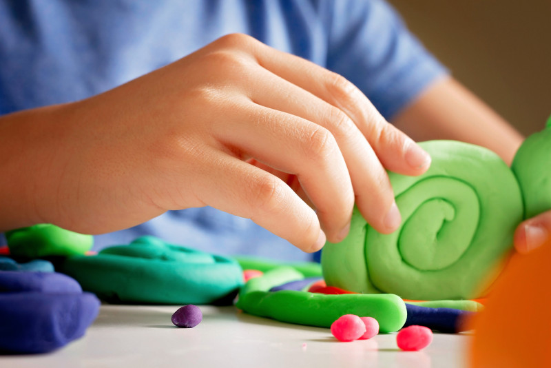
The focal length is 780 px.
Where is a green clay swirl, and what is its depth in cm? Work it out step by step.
Position in the image: (434, 230)
Opposite edges: (344, 288), (514, 178)
Size in pixels = sqrt((514 - 344)^2 + (288 - 178)^2) = 202 px
Actual size ≈ 7.4 cm
Depth = focal length * actual size / size in pixels = 780 * 7.4 / 202 = 28.6 cm
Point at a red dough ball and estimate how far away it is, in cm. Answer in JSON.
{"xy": [348, 328], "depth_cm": 22.4}
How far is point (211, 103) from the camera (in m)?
0.271
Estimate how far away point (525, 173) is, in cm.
28.6
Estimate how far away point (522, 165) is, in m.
0.289
